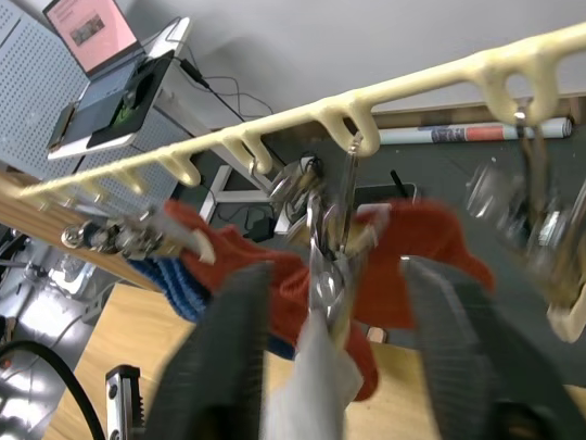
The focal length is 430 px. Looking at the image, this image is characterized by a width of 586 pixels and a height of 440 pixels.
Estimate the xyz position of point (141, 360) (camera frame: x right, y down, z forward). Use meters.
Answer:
(-0.190, 0.176, 0.530)

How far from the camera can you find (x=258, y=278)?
0.304ft

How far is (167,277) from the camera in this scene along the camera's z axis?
0.746 ft

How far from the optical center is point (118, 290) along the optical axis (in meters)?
0.65

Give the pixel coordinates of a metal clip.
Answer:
[328, 255]

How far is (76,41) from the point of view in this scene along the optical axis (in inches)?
52.61

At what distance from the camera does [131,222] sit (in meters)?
0.20

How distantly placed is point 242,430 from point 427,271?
0.05 meters

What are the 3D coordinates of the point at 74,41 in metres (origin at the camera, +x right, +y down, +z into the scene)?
(-0.692, -0.563, 1.343)

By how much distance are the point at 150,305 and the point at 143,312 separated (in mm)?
14

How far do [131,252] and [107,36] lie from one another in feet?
4.17

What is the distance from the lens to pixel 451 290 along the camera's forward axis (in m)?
0.08

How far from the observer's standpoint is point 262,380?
0.07m

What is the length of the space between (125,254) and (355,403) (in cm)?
22.8

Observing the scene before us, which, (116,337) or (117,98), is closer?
(116,337)

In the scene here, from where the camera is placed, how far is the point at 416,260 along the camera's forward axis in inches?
3.83

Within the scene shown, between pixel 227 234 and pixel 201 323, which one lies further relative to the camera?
pixel 227 234
